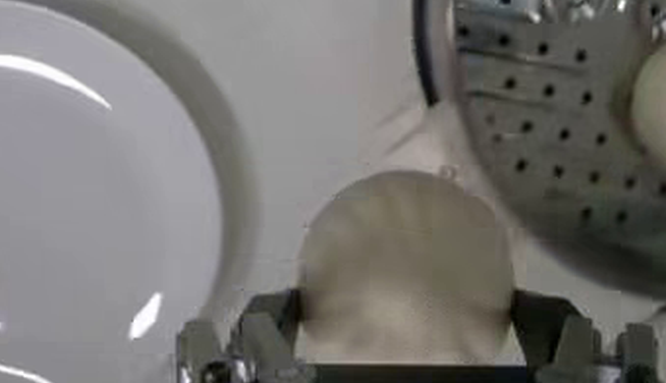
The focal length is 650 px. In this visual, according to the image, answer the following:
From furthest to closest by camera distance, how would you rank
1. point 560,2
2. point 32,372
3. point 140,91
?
1. point 32,372
2. point 140,91
3. point 560,2

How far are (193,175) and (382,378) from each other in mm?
352

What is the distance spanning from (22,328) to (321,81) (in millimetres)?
305

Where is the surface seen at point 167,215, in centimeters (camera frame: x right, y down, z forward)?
(-12.7, 1.7, 50.9)

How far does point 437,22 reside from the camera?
0.976 ft

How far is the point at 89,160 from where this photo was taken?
49.4 cm

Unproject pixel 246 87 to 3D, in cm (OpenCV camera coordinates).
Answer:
(-6.5, -8.0, 49.3)

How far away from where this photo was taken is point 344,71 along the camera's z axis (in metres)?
0.496

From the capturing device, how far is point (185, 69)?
485 millimetres

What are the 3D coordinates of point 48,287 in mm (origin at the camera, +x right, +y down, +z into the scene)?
(-221, 74, 521)

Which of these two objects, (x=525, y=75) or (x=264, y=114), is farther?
(x=264, y=114)

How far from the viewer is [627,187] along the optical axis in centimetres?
38.7

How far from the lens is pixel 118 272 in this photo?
522 millimetres

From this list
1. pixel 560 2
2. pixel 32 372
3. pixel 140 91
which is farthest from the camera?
pixel 32 372

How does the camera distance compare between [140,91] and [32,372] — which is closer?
[140,91]

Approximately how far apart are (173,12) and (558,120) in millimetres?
284

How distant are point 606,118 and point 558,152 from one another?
3.5 cm

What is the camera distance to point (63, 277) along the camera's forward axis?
0.520m

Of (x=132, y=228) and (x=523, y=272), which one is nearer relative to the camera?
(x=132, y=228)

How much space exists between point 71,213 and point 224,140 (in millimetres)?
128

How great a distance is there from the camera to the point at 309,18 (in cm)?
48.3

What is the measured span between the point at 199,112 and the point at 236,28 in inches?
2.76

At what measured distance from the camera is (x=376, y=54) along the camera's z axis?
0.494 m
